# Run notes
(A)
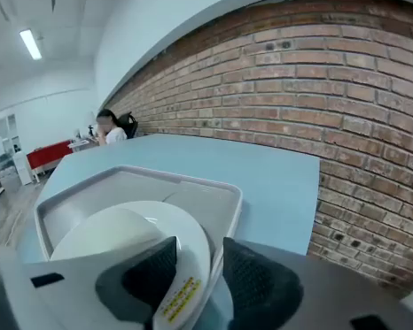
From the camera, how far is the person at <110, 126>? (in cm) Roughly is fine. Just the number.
104
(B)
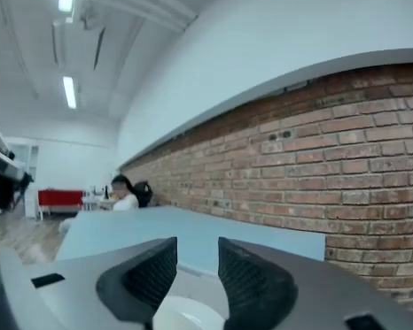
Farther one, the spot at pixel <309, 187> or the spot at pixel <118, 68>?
spot at pixel <118, 68>
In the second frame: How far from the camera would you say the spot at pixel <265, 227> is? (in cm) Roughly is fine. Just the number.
58
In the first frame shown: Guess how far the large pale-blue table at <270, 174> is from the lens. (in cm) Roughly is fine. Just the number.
32
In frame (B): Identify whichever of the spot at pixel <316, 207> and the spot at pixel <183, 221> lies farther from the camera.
spot at pixel <183, 221>
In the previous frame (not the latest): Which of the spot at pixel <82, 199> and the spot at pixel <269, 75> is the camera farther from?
spot at pixel <269, 75>
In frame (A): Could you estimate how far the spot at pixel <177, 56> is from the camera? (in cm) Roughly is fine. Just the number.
80
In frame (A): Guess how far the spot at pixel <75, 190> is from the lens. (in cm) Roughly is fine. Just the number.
20
